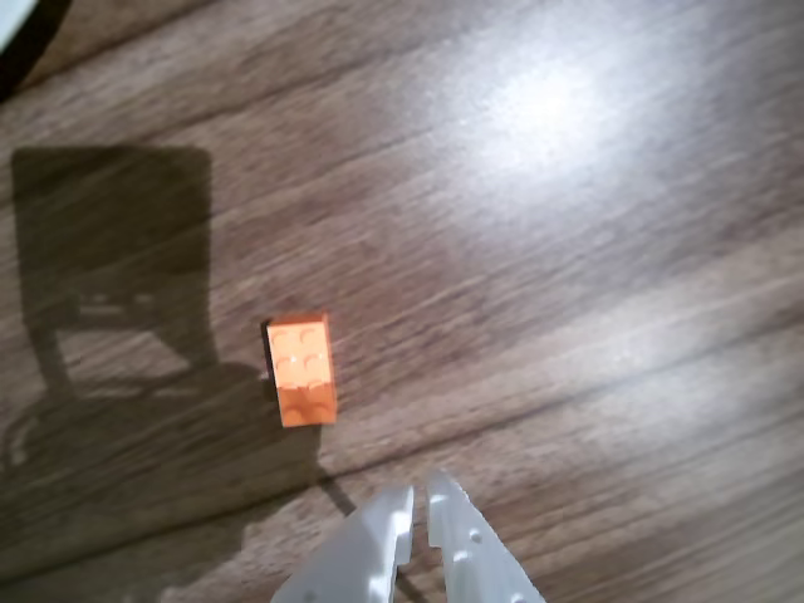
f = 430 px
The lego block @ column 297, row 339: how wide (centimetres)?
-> 1.8 cm
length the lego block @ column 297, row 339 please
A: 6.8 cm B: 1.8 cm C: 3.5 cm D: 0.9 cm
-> C
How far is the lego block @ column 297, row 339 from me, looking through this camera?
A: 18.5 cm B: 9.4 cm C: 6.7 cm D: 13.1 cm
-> D
